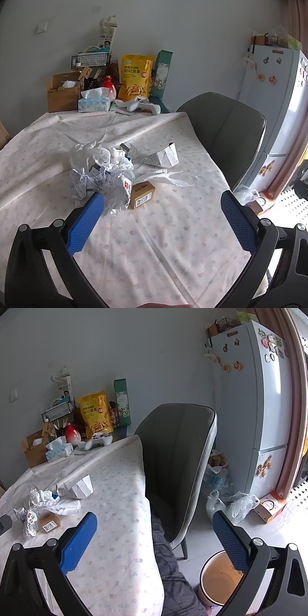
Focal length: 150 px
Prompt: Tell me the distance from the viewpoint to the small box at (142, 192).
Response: Around 0.236 m

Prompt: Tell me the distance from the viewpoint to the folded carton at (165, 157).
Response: Around 0.337 m

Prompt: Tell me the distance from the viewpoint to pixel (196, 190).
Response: Around 0.293 m

